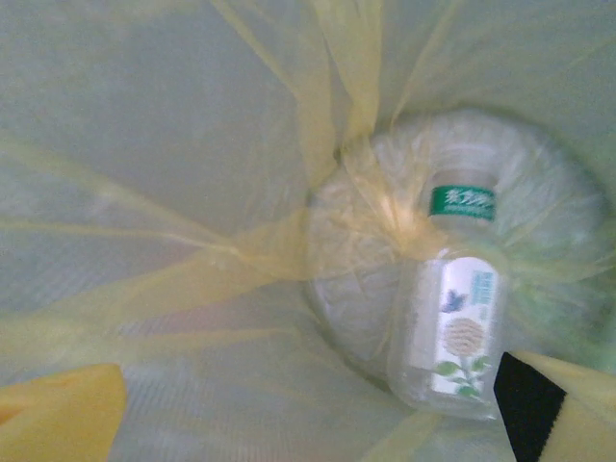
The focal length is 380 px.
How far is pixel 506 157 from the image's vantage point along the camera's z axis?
0.845ft

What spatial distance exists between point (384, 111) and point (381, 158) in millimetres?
43

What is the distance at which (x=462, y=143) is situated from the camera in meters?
0.26

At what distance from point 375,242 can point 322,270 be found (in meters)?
0.05

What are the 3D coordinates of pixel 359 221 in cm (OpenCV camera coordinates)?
(4.3, -0.8, 28.8)

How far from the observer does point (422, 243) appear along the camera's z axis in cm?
24.2

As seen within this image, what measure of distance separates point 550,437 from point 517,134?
23.2cm

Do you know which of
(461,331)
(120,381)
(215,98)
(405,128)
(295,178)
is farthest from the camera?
(405,128)

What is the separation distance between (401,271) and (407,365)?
6.8 centimetres

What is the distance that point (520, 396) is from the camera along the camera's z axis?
8.2 centimetres

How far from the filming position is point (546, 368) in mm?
78

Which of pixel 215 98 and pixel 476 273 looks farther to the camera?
pixel 476 273

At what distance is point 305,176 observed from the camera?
0.26 meters

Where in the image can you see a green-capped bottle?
(452, 328)

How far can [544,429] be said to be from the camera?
0.07 m

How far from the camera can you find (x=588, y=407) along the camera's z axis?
0.06m

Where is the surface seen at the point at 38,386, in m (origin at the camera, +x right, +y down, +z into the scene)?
(-0.055, 0.032, 0.078)

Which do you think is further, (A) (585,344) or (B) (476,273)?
(A) (585,344)
